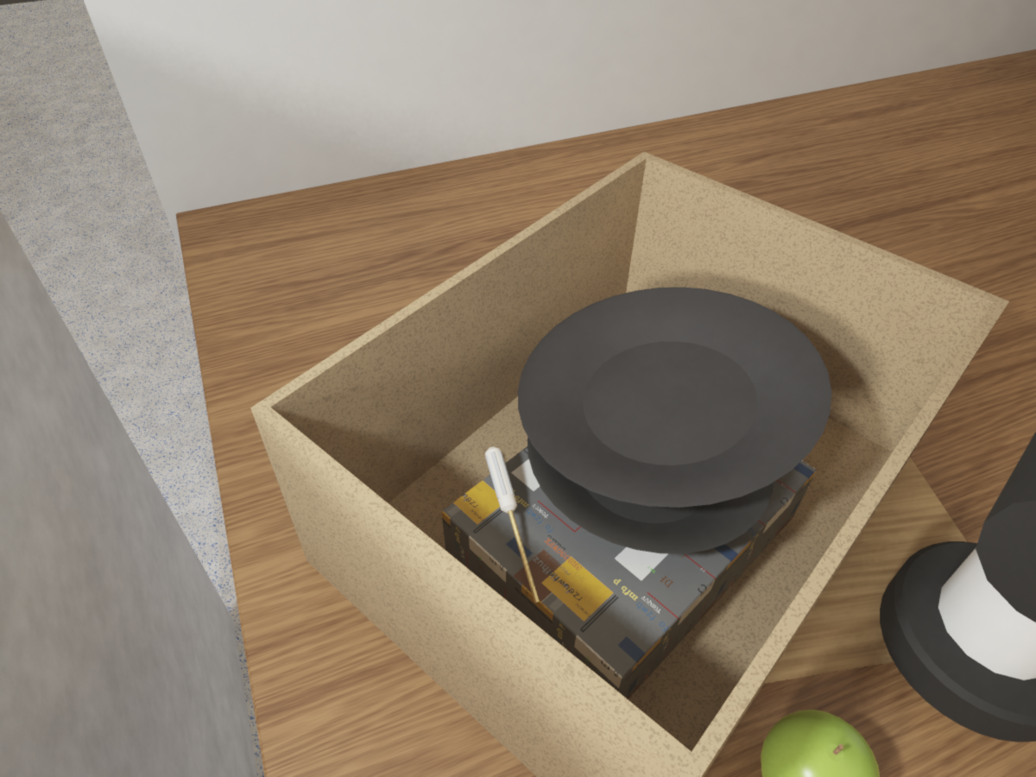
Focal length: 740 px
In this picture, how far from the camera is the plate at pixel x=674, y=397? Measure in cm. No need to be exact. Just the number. 53
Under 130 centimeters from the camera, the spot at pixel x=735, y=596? Yes.
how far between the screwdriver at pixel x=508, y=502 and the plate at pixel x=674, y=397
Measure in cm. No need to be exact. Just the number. 14
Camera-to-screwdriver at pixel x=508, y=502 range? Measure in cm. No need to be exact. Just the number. 48
